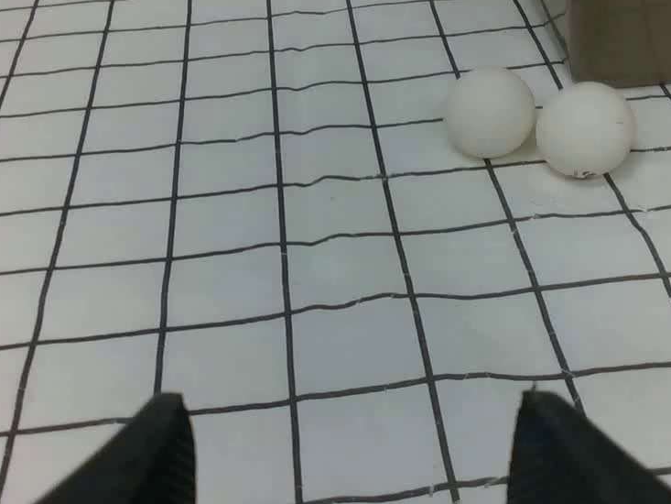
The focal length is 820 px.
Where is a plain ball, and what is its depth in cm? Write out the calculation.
Pixel: (491, 113)
Endpoints: (446, 113), (535, 113)
Apparent size = 535 - 446 = 89 px
Real size ≈ 3.9 cm
Distance from the camera = focal length × real size / apparent size = 820 × 3.9 / 89 = 35.9 cm
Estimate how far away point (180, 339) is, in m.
0.310
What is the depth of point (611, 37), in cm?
38.3
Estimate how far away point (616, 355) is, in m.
0.294
